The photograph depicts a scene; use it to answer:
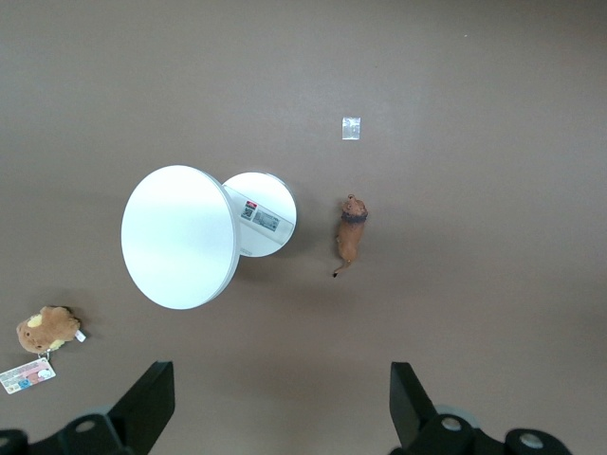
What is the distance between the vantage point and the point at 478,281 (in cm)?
55.2

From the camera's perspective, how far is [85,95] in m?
0.51

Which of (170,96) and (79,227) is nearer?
(170,96)

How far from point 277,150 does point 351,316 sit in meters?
0.27

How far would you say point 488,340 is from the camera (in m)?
0.57

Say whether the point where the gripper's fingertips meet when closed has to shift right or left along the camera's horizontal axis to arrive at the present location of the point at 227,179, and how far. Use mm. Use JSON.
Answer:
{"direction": "left", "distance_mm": 103}

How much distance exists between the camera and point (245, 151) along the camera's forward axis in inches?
20.41

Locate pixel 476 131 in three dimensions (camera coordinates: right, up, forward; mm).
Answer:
(238, 140, 510)

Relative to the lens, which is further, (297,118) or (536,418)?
(536,418)

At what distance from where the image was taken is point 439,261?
1.793 ft

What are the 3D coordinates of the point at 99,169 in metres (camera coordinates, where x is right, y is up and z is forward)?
(-0.298, 0.090, 0.524)

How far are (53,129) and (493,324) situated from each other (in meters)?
0.71

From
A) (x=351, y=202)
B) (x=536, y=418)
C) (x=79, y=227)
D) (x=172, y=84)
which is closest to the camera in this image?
(x=351, y=202)

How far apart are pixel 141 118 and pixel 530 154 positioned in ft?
1.80

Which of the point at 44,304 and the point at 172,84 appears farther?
the point at 44,304

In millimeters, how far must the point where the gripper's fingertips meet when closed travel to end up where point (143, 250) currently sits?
190

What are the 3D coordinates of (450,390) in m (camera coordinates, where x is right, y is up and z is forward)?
(0.232, -0.255, 0.586)

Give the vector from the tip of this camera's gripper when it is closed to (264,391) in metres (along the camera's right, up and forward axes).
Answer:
(-0.058, -0.197, 0.427)

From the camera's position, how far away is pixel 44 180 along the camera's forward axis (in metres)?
0.53

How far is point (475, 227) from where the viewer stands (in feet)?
1.76

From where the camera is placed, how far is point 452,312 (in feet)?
1.84

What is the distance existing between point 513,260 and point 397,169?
8.81 inches

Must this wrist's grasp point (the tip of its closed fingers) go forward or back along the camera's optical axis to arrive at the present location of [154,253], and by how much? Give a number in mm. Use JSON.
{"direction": "forward", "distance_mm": 134}

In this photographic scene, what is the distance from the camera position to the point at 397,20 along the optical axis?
0.48m

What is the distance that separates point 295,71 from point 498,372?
0.55 m

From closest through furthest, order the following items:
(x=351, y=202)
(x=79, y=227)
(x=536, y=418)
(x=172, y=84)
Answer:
(x=351, y=202), (x=172, y=84), (x=79, y=227), (x=536, y=418)

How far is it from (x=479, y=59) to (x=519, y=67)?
5.6cm
